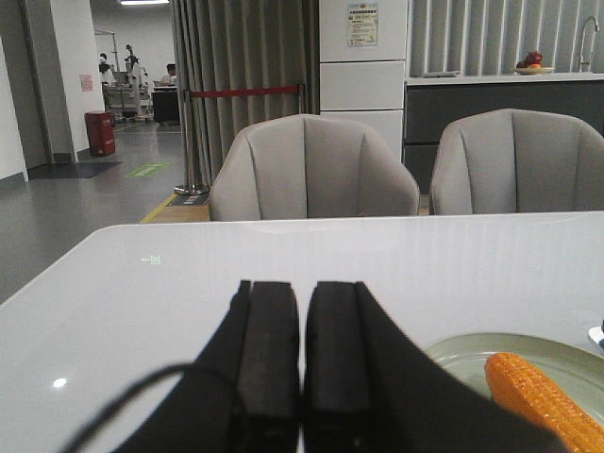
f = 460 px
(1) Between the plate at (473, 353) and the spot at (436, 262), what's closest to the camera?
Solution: In the comparison between the plate at (473, 353) and the spot at (436, 262), the closer to the camera is the plate at (473, 353).
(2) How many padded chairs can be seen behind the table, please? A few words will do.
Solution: Two chairs
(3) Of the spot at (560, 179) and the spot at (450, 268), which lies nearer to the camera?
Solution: Looking at the spot at (560, 179) and the spot at (450, 268), the camera sits closer to the spot at (450, 268).
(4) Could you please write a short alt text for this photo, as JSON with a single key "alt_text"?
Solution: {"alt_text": "A robot gripper's view across a white table holding a plate with an orange item, with padded chairs and a curtain behind"}
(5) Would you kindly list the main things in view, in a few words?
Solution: Table, chairs, plate, orange item, curtain, cabinets, gripper
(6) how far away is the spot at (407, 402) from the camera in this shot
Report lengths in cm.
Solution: The image puts the spot at (407, 402) at a depth of 6.8 cm.
